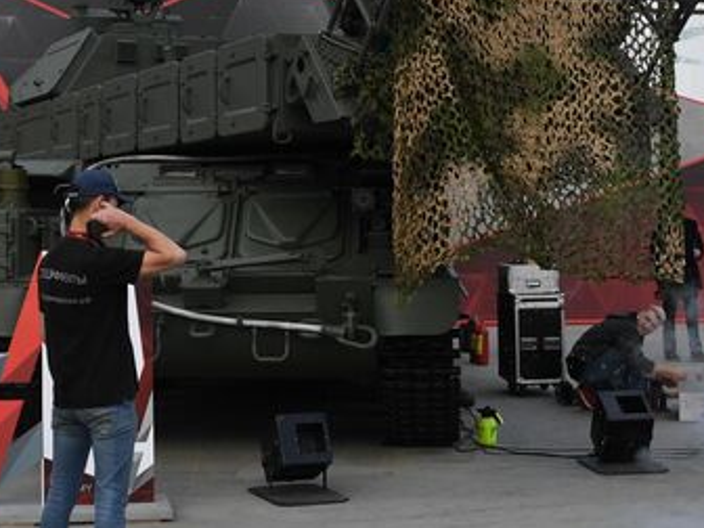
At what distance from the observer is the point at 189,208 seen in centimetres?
1014

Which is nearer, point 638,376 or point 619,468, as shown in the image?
point 619,468

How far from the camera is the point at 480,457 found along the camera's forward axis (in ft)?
32.2

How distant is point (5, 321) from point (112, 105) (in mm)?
1804

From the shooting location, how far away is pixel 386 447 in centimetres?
1019

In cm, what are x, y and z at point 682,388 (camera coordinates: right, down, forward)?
(253, 96, 1246)

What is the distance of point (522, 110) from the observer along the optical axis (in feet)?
26.6

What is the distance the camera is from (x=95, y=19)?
1296 cm

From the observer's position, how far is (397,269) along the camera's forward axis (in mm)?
8881

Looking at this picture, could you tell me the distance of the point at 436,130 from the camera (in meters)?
8.05

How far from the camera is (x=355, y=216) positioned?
10.0m

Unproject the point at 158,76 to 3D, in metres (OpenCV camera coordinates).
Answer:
(-1.22, -1.18, 10.34)

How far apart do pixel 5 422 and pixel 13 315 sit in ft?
5.77

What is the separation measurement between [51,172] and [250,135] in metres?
2.34

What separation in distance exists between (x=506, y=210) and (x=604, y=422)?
5.56 ft

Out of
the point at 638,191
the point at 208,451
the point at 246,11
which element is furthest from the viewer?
the point at 246,11

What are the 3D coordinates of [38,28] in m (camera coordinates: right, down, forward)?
(-3.35, -2.53, 17.58)

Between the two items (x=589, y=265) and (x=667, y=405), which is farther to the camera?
(x=667, y=405)

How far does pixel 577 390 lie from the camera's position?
12.1 m

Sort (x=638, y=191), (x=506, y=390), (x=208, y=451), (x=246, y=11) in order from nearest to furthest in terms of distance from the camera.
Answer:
(x=638, y=191), (x=208, y=451), (x=506, y=390), (x=246, y=11)

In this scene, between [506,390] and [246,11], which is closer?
[506,390]

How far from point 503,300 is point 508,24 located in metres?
5.49

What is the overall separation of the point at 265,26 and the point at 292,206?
10.0 m
